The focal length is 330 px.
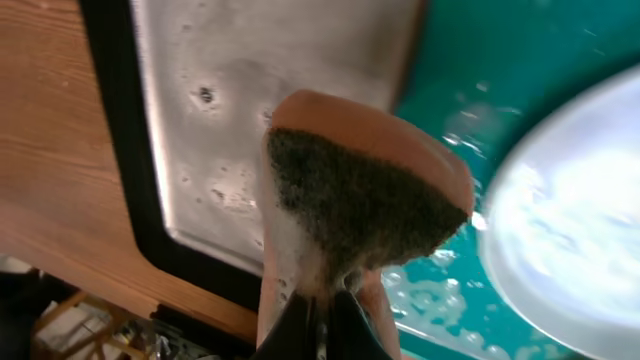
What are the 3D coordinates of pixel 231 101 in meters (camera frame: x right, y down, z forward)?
(-0.060, -0.053, 0.217)

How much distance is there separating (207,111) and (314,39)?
0.316 ft

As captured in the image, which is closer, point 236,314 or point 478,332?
point 478,332

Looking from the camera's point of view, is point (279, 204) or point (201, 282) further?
point (201, 282)

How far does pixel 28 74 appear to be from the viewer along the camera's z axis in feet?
0.946

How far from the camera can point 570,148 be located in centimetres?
16.1

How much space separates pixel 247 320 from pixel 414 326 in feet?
0.628

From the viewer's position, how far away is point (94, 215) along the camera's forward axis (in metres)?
0.371

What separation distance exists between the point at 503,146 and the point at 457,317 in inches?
5.70

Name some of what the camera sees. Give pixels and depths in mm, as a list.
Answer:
- sponge (360, 201): 78 mm
- blue plate (570, 230): 181 mm
- grey metal tray (201, 150): 248 mm

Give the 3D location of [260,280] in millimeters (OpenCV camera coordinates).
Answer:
(-57, 93, 304)

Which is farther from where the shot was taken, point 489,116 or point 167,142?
point 167,142

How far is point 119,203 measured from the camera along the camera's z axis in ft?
1.122

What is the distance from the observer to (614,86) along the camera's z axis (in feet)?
0.467

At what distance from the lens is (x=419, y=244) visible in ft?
0.271

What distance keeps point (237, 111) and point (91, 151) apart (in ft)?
0.635

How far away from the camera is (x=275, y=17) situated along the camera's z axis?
0.176 metres

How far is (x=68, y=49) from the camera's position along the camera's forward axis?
0.257 m
